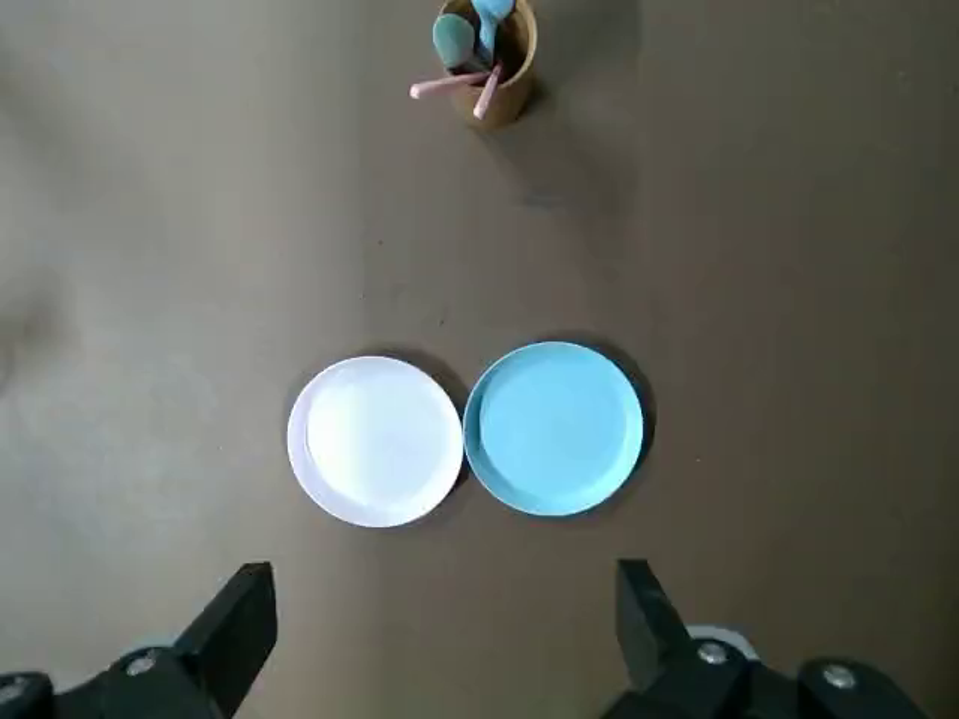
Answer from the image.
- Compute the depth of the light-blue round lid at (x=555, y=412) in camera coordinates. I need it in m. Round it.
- Around 0.61 metres.
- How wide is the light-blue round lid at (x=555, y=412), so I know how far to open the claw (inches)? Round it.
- 7 inches, roughly.
